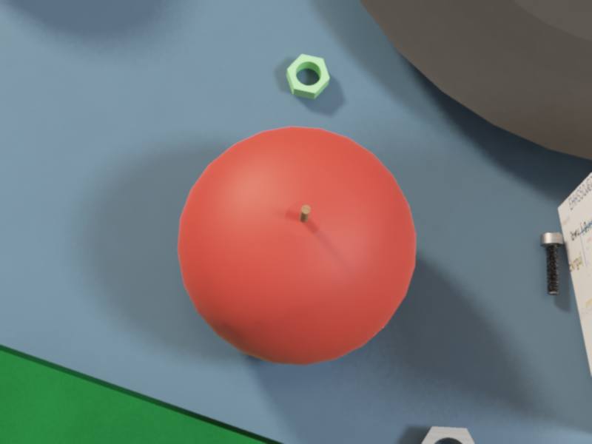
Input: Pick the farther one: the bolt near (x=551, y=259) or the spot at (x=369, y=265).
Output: the bolt near (x=551, y=259)
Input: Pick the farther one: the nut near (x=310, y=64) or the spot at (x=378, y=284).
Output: the nut near (x=310, y=64)
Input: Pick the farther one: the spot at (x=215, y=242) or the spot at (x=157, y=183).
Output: the spot at (x=157, y=183)
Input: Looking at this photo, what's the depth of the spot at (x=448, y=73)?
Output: 18.2 inches
